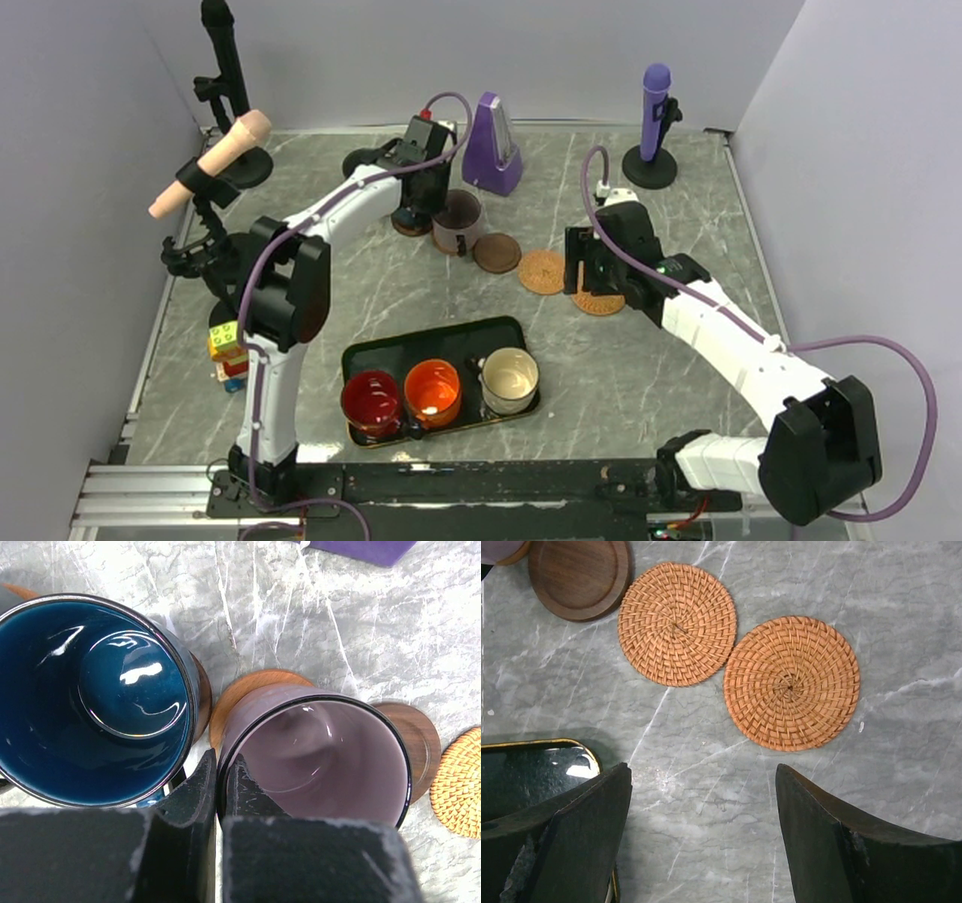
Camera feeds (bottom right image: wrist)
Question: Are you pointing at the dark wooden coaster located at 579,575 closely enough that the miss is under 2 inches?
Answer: no

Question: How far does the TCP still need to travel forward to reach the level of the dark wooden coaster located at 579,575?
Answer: 18.5 centimetres

